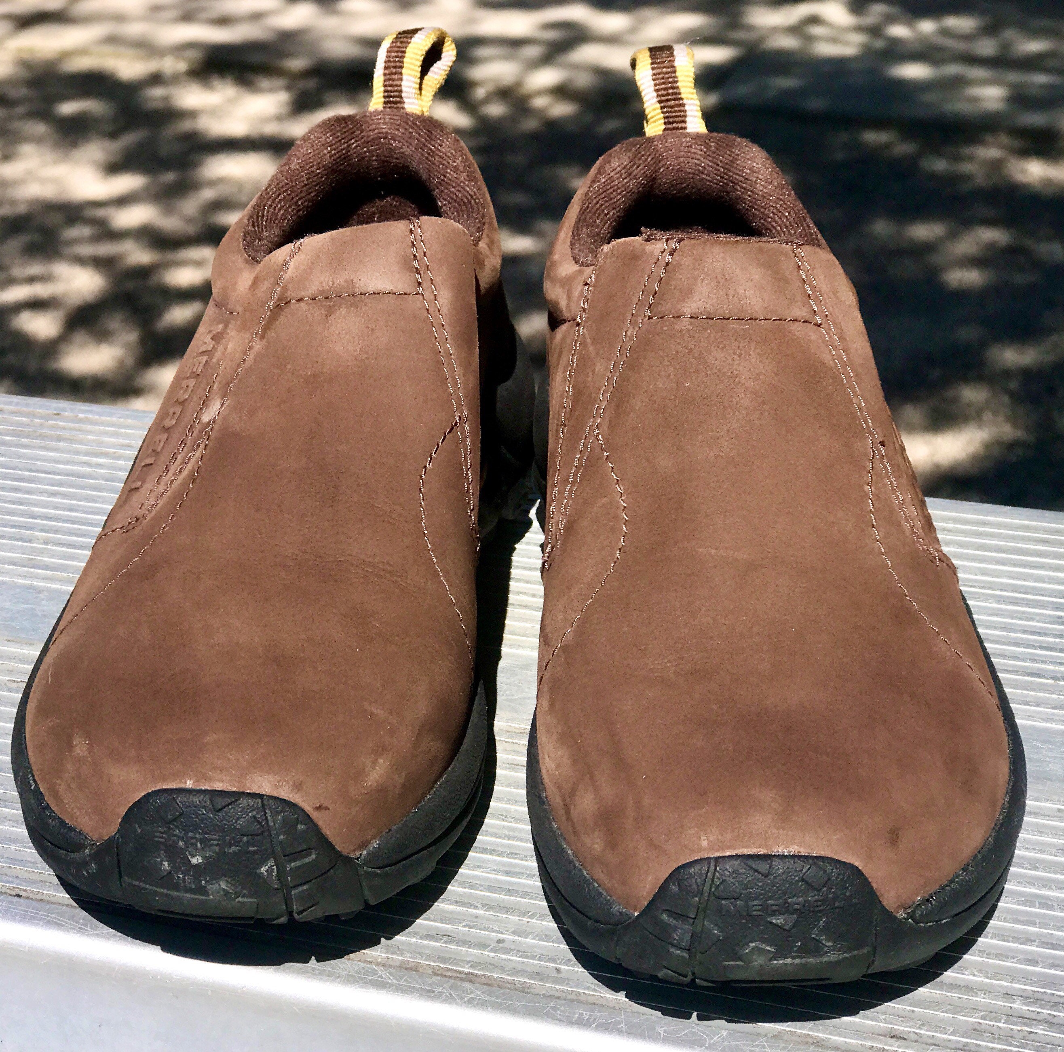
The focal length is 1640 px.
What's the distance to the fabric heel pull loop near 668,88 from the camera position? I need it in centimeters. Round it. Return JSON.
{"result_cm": 51}
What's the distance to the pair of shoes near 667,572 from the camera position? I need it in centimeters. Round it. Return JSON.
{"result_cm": 40}
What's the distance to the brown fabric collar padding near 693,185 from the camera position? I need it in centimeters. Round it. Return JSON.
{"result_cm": 49}
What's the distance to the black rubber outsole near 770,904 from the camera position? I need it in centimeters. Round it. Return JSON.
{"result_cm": 36}
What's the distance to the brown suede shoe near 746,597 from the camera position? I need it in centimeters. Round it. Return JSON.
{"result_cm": 39}
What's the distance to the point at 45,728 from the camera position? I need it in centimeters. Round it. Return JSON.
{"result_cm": 39}
